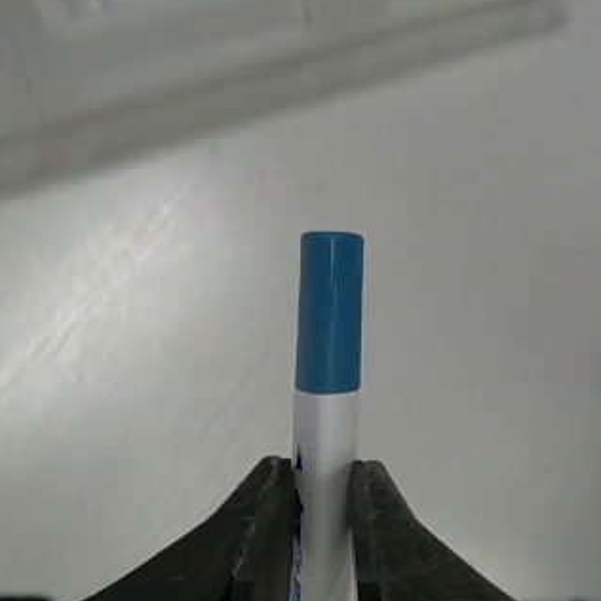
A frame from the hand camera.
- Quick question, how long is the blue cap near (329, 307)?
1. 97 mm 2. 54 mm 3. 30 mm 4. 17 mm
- 3.
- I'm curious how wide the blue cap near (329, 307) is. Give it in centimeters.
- 1.1 cm
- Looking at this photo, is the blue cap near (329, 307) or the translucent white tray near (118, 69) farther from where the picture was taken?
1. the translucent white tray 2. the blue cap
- 1.
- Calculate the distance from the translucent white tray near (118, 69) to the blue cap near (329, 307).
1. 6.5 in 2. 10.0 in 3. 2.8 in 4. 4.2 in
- 1.
